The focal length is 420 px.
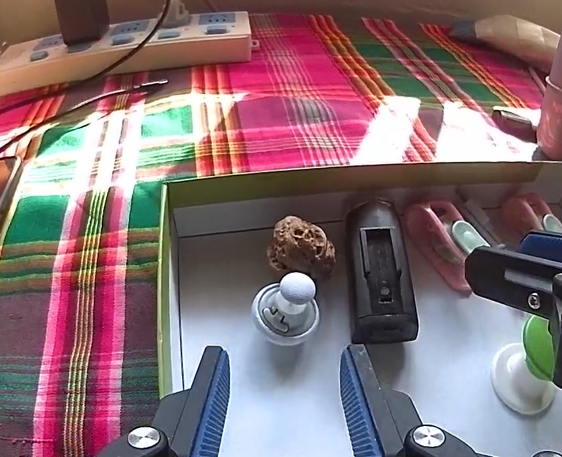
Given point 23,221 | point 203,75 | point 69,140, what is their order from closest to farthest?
point 23,221
point 69,140
point 203,75

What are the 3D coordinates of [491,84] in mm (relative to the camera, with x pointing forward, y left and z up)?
(353, -205, 144)

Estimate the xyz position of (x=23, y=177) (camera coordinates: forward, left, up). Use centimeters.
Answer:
(22.8, 16.5, 3.5)

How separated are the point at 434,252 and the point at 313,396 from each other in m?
0.09

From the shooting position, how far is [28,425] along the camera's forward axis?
12.9cm

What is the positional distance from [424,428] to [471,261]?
8.2cm

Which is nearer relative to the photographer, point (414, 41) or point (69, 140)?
point (69, 140)

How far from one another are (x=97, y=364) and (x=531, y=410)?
0.18 meters

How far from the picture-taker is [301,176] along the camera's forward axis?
0.601 feet

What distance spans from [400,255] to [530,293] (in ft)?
0.20

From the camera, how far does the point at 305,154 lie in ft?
0.80

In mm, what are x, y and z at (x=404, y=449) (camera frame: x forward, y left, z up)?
(72, -25, -44)

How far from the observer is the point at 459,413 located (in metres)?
0.14

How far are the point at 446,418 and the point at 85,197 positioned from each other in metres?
0.21

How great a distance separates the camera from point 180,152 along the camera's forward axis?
0.797 feet

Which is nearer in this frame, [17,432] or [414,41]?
[17,432]

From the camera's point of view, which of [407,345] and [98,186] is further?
[98,186]

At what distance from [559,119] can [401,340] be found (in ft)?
0.68

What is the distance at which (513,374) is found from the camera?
144 millimetres

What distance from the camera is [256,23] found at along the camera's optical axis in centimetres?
41.1

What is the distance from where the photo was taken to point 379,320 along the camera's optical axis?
149 mm

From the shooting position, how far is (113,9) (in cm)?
42.1

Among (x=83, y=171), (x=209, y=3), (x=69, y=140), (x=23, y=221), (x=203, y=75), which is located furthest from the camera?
(x=209, y=3)
